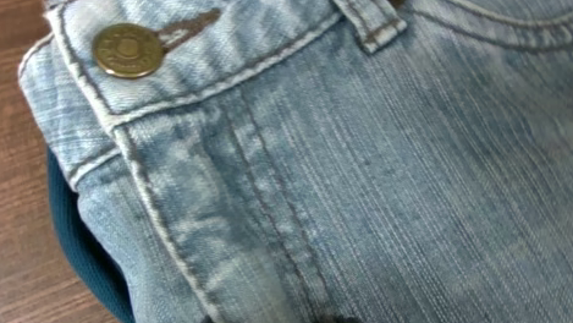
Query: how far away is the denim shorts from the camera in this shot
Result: about 10 cm
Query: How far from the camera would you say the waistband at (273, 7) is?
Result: about 11 cm
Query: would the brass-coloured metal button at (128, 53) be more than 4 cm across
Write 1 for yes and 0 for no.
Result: 0
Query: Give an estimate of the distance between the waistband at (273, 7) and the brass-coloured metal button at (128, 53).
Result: about 4 cm
